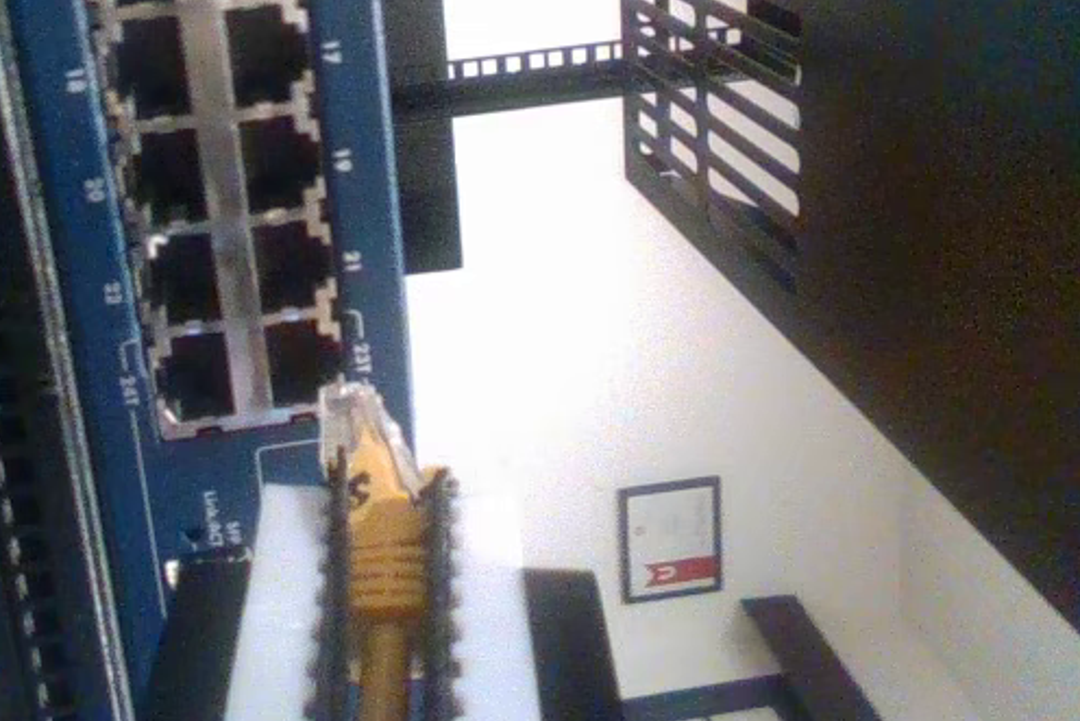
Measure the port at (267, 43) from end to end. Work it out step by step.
Physical size ~ 1.2 cm
Edges: (263, 6), (274, 102)
Size in pixels = sqrt((274 - 263)**2 + (102 - 6)**2) = 97 px
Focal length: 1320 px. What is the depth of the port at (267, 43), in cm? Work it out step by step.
Distance from the camera = focal length * physical size / size in pixels = 1320 * 1.2 / 97 = 16.3 cm
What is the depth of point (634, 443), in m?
4.48
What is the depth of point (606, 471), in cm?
448.7
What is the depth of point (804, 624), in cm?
482.6
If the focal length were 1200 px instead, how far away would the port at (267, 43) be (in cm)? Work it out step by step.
Distance from the camera = focal length * physical size / size in pixels = 1200 * 1.2 / 97 = 14.8 cm
